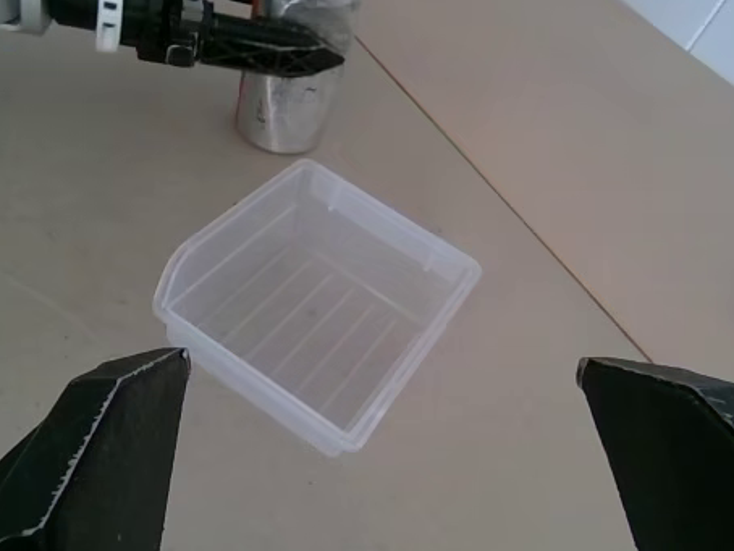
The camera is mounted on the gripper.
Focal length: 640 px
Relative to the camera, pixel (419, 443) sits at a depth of 0.287m.
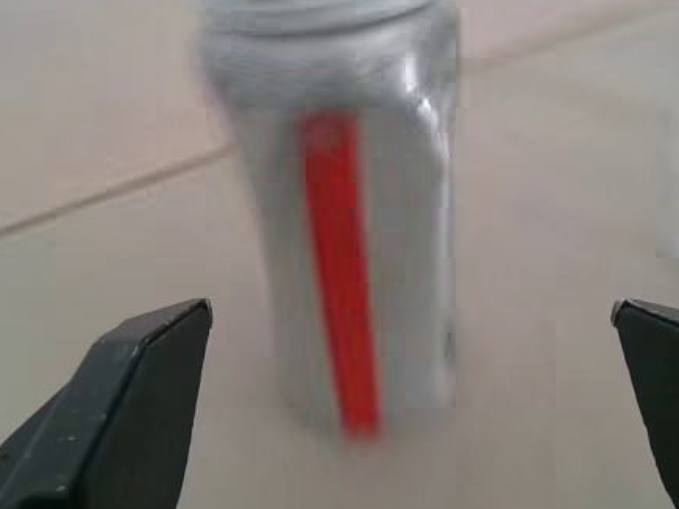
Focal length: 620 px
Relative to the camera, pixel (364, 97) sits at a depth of 0.114m.
